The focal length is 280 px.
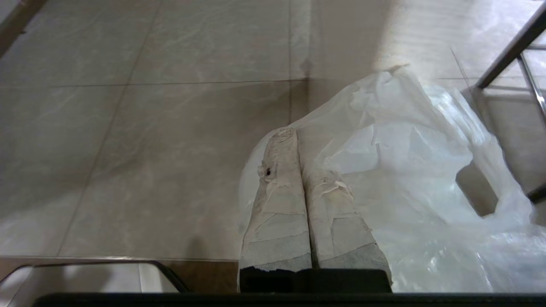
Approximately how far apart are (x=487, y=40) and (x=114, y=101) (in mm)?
1421

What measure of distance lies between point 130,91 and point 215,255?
69.1 centimetres

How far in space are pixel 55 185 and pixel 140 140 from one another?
0.274 m

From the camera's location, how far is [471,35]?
106.7cm

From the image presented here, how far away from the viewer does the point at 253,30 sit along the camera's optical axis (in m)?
1.149

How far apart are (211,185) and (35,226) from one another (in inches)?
19.56

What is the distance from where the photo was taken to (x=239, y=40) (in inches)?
44.13

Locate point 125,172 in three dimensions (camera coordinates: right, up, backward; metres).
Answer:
(-0.450, -0.051, -0.834)

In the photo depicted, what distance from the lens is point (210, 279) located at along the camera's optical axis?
2.194 feet

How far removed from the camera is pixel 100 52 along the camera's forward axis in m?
1.132

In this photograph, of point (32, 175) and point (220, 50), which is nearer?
point (32, 175)

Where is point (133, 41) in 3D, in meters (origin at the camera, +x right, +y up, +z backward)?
(-0.592, 0.483, -1.157)

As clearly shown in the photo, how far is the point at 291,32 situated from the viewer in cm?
113.1

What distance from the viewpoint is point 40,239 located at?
0.741m

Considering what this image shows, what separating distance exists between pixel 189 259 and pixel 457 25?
1308 mm

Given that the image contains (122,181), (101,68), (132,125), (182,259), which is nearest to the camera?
(182,259)

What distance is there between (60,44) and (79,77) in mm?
263

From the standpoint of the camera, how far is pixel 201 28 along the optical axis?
3.864 feet

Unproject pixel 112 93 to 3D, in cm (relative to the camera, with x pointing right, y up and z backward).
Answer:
(-58.9, 22.8, -100.7)

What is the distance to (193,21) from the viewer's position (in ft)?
3.956

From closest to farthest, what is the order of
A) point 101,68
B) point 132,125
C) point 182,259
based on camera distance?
point 182,259 → point 132,125 → point 101,68

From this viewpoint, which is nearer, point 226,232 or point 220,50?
point 226,232

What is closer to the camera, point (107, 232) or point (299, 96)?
point (107, 232)
